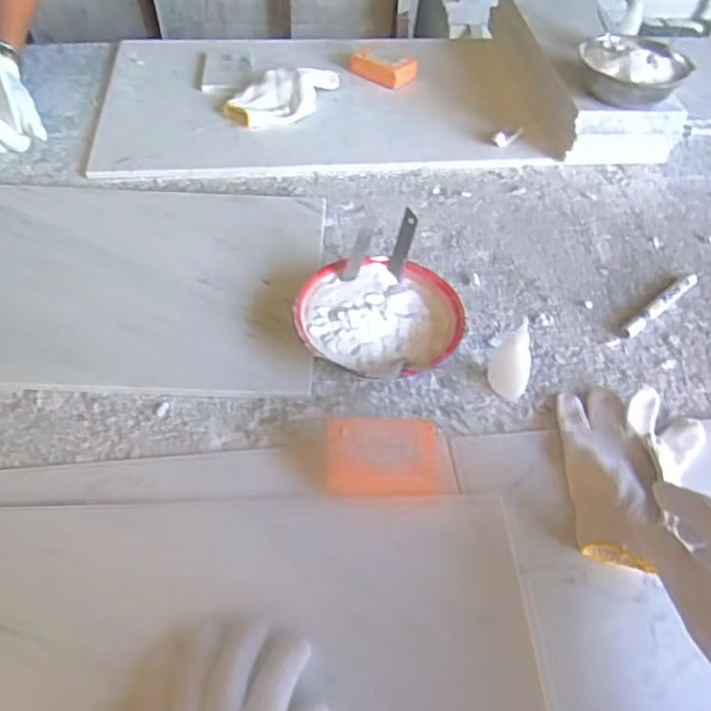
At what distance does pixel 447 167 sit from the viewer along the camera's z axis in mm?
860

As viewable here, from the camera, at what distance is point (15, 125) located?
81.1cm

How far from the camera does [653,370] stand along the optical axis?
2.137 ft

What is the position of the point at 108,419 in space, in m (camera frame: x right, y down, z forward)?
(-0.229, 0.059, 0.581)

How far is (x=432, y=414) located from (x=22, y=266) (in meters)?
0.468

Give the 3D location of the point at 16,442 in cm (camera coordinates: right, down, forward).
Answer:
(-30.2, 7.8, 56.0)

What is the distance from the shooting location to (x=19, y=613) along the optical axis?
0.452 meters

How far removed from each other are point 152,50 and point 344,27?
105.7cm

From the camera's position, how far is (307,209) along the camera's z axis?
76.6 cm

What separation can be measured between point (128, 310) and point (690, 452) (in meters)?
0.563

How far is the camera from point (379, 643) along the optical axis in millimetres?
446

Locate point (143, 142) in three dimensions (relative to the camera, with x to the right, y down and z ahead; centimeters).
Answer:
(-28.9, -29.0, 85.6)

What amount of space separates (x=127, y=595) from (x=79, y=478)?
0.403 ft

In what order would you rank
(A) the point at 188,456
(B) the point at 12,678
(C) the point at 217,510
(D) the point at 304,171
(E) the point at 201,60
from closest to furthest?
(B) the point at 12,678 → (C) the point at 217,510 → (A) the point at 188,456 → (D) the point at 304,171 → (E) the point at 201,60

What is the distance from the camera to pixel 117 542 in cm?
48.6

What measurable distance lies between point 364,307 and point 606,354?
0.262m

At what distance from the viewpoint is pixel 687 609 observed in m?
0.395

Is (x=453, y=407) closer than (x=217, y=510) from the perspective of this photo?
No

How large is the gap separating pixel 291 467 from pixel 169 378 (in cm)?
16.5

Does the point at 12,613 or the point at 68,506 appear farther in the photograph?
the point at 68,506

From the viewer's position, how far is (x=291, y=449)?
0.565 meters

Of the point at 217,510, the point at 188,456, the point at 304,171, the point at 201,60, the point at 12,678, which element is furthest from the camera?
the point at 201,60

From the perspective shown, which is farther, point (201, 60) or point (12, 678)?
point (201, 60)
